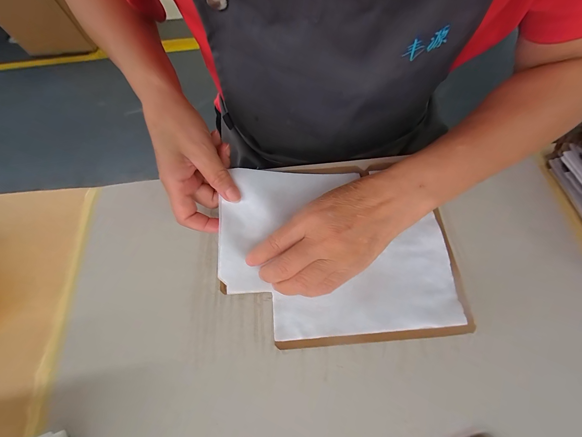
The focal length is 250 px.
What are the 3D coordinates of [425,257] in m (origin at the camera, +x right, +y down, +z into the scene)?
(0.140, 0.040, 0.256)

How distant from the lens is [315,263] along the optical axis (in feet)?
0.668

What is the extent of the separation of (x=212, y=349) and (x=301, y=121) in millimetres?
257

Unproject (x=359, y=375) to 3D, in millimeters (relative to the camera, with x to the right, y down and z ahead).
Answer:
(62, 143, 223)

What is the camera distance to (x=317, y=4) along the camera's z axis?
0.181 meters

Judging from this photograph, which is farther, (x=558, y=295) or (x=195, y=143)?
(x=558, y=295)

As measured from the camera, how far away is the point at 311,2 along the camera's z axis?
18.0 cm

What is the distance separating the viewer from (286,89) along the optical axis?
0.247 m

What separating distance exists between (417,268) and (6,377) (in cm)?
41.0

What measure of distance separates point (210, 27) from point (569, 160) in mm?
379

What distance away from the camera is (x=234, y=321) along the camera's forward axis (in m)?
0.245

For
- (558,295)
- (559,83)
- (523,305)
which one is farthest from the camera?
(523,305)

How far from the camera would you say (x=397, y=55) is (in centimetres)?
21.7

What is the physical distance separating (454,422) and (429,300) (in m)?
0.097

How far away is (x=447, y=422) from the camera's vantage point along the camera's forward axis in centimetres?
20.8

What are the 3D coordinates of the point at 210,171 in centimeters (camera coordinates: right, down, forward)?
(-7.8, -4.6, 23.8)

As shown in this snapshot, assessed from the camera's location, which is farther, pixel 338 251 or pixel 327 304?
pixel 327 304

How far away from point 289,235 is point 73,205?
27.8 cm

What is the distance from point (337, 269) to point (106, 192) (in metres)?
0.299

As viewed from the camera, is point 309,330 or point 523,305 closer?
point 309,330

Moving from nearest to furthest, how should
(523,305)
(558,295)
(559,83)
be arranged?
(559,83)
(558,295)
(523,305)

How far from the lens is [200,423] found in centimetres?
21.5

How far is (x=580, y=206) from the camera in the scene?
0.263 meters
